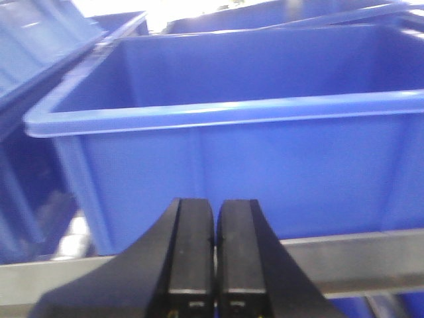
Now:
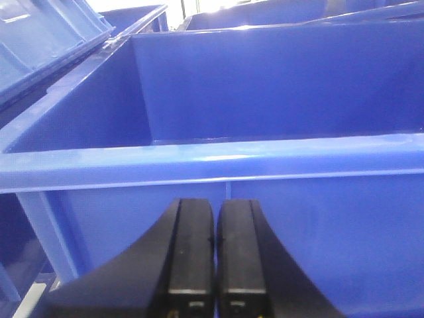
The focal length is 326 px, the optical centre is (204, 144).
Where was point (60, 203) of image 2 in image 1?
[88, 147]
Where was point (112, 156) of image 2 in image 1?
[125, 112]
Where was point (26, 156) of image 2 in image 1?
[66, 114]
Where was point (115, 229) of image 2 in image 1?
[124, 168]
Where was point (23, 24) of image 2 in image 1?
[34, 28]
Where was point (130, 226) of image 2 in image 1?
[135, 165]
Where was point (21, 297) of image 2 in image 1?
[44, 238]
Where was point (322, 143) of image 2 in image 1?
[260, 102]
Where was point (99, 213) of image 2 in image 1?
[114, 155]
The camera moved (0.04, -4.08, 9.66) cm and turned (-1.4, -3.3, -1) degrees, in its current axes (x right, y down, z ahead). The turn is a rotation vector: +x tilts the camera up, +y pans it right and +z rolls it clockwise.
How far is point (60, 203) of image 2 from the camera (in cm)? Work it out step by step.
Same point in image 1: (88, 147)
Lens distortion: small
Corrected for the turn = (88, 147) rotated by (1.4, 3.3, 1) degrees = (109, 137)
Shift in y = 137 − 203 = -66 px
Pixels from centre = 137 − 144 = -7 px
Depth = (focal length × move down − pixels from centre × move ahead) / shift = (326 × (-4.08) − (-7) × 9.66) / (-66) = (-1330.08 − (-67.62)) / (-66) = -1262.46 / (-66) = 19.1 cm
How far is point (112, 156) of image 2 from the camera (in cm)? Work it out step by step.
Same point in image 1: (125, 112)
Lens distortion: small
Corrected for the turn = (125, 112) rotated by (1.4, 3.3, 1) degrees = (145, 103)
Shift in y = 103 − 156 = -53 px
Pixels from centre = 103 − 144 = -41 px
Depth = (focal length × move down − pixels from centre × move ahead) / shift = (326 × (-4.08) − (-41) × 9.66) / (-53) = (-1330.08 − (-396.06)) / (-53) = -934.02 / (-53) = 17.6 cm
